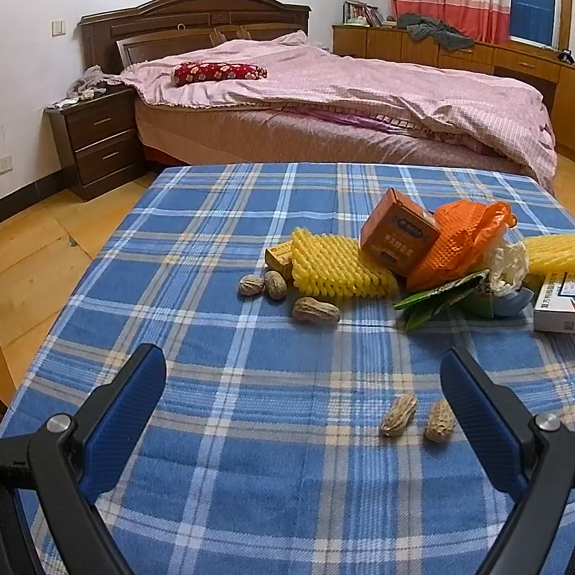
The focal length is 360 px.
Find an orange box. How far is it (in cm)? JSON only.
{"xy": [397, 235], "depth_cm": 26.0}
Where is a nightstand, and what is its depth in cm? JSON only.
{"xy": [98, 143], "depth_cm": 154.5}
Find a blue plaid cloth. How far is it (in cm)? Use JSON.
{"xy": [262, 481], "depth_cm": 15.1}
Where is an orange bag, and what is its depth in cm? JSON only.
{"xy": [469, 224], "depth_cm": 24.1}
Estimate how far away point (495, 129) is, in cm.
78.9
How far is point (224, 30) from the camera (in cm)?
218.1
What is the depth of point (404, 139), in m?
0.95
